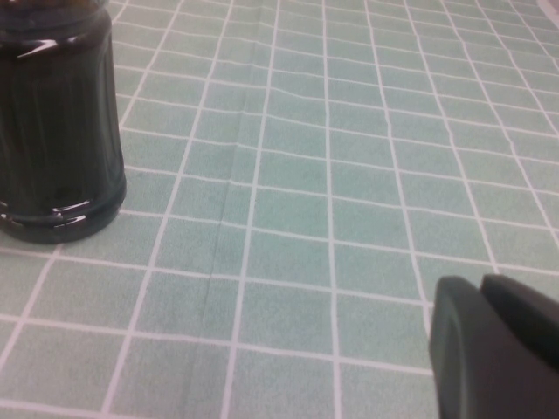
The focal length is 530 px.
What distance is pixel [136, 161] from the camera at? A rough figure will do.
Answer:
37 cm
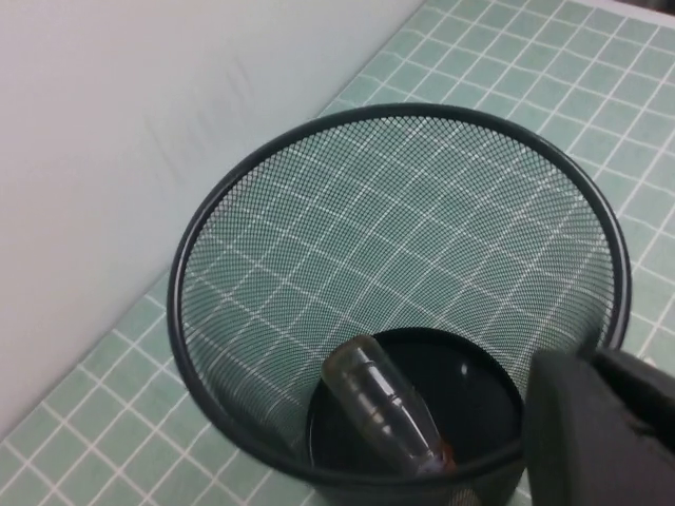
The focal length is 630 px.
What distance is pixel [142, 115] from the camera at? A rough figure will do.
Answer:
57 cm
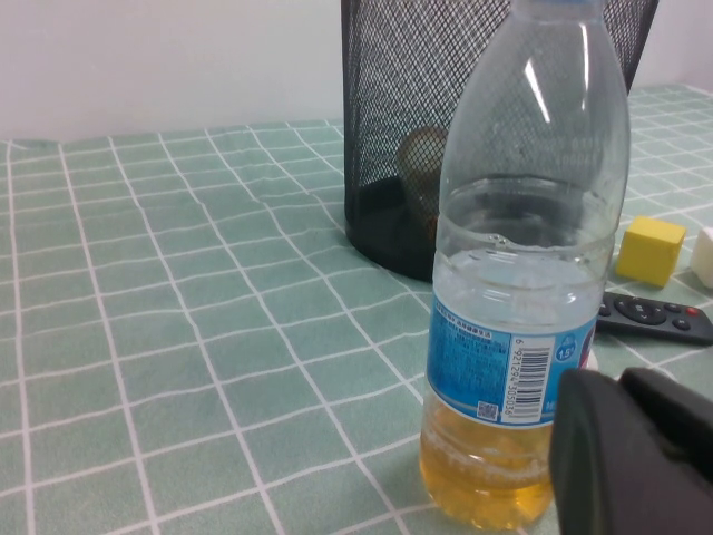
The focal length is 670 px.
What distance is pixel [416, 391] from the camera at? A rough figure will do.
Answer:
36 cm
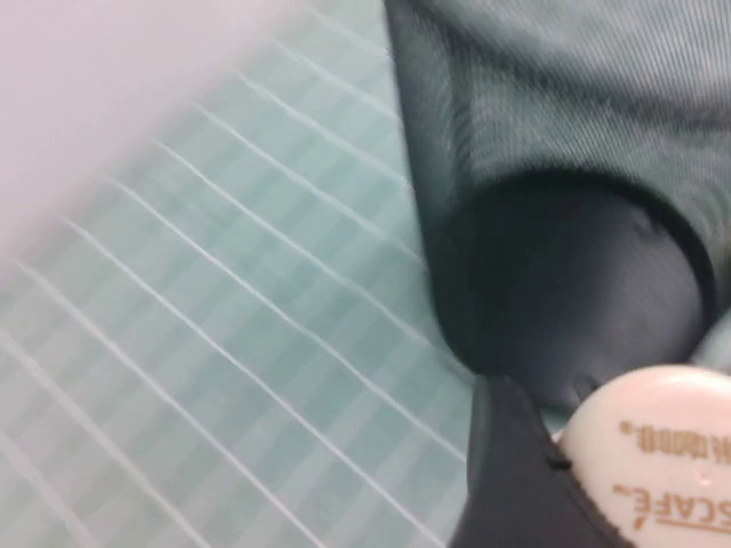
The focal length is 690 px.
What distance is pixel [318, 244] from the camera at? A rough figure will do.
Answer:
51 cm
